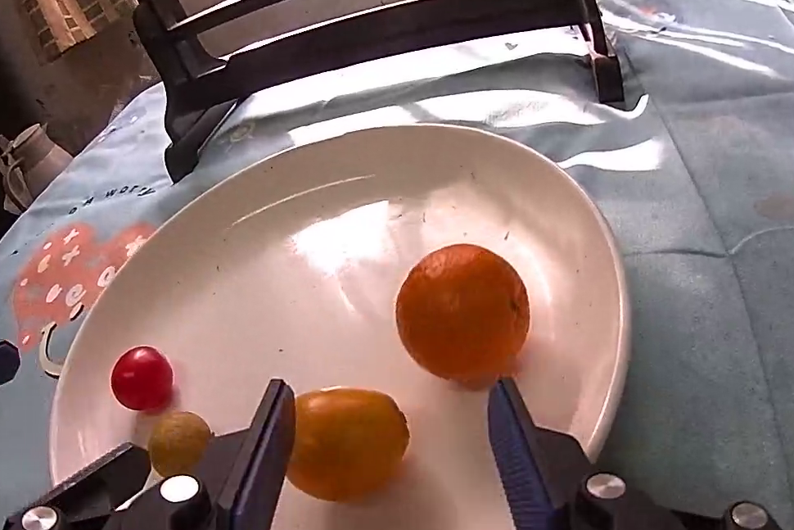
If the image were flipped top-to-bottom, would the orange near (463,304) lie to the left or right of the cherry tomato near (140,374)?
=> right
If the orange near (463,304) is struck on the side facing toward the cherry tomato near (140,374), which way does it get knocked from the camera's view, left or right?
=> right
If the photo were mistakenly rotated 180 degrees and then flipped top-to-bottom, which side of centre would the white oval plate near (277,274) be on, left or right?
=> right
